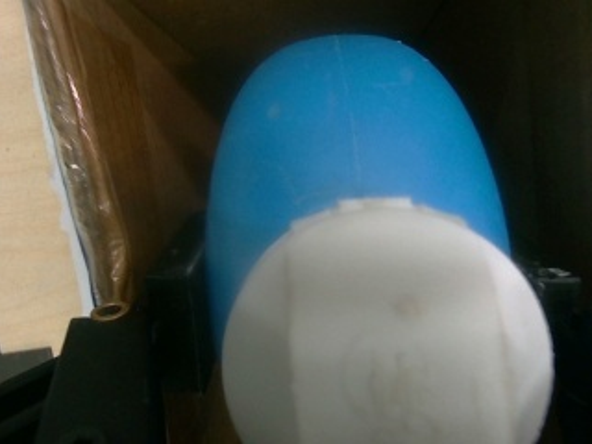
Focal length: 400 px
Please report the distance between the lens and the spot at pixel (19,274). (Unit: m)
approx. 0.278 meters
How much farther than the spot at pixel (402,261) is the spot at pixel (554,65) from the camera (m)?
approx. 0.023 meters
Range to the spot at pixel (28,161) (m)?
approx. 0.268 meters
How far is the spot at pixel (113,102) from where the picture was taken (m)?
approx. 0.086 meters
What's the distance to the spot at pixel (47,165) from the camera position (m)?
approx. 0.266 meters
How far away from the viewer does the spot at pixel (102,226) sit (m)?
approx. 0.080 meters
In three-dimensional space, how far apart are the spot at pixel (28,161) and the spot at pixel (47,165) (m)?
approx. 0.014 meters
